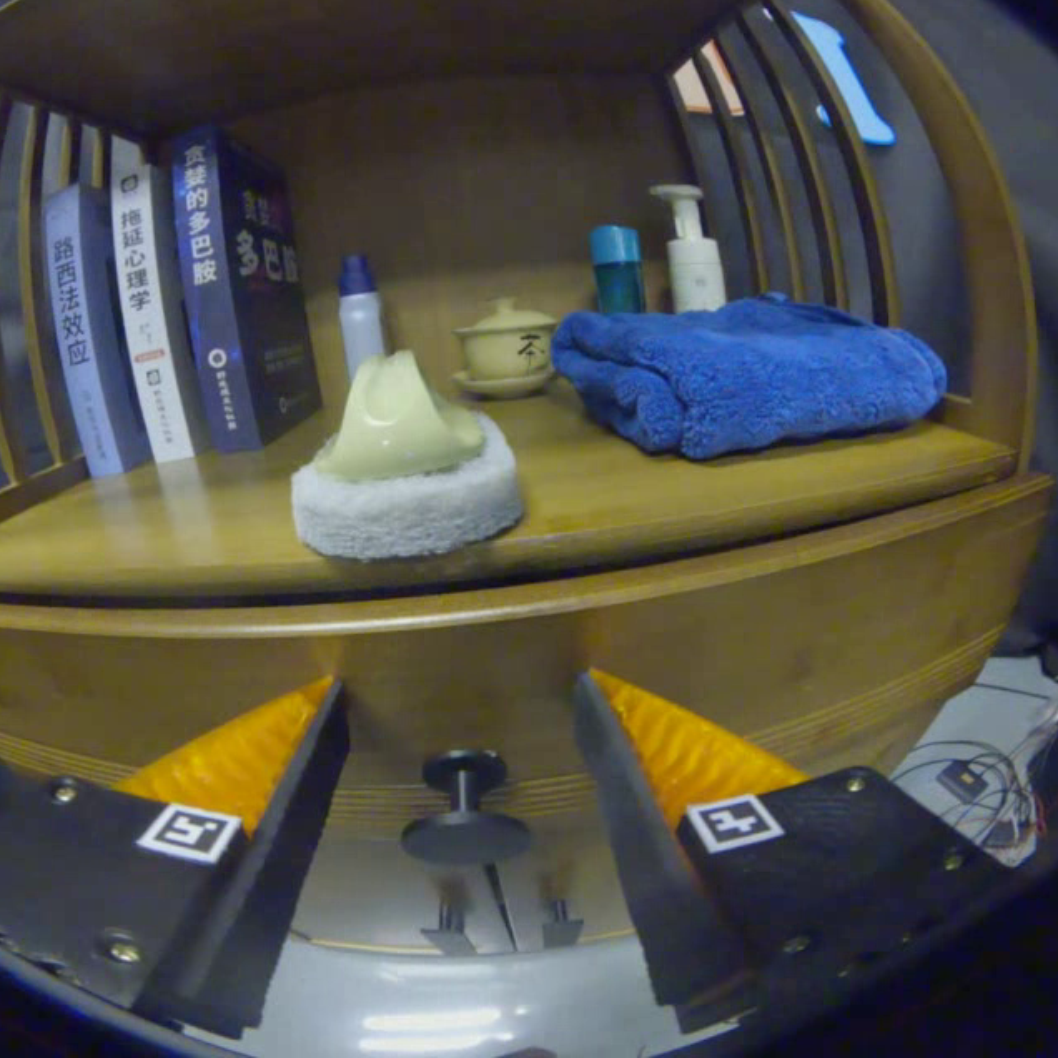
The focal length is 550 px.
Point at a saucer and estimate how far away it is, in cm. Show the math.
Pixel: (528, 381)
Opposite edges: (456, 384), (544, 383)
Span in pixels = √((544 − 456)² + (384 − 383)²) = 88 px
Actual span ≈ 6.4 cm
Depth = focal length × actual span / span in pixels = 550 × 6.4 / 88 = 40.0 cm
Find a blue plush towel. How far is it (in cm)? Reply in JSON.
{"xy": [712, 381], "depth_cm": 18.4}
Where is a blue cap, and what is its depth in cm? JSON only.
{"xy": [617, 248], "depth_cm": 36.3}
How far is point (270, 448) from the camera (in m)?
0.340
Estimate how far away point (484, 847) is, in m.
0.109
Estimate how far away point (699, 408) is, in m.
0.187
